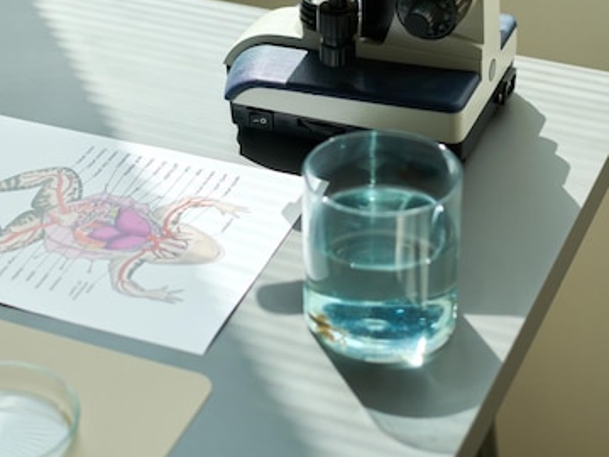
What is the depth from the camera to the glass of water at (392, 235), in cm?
124.3
